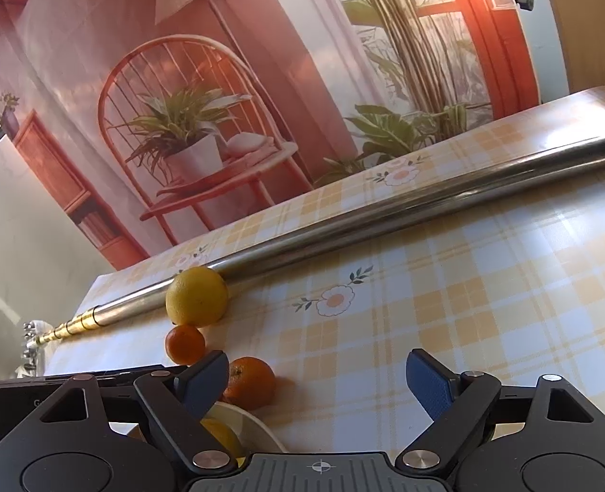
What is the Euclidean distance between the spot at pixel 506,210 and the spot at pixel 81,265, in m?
1.384 m
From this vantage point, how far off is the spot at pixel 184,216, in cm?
87.2 cm
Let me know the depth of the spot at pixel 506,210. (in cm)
24.4 cm
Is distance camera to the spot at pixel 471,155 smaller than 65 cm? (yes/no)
yes
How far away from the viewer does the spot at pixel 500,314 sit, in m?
0.188 m
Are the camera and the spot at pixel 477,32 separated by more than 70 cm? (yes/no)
no
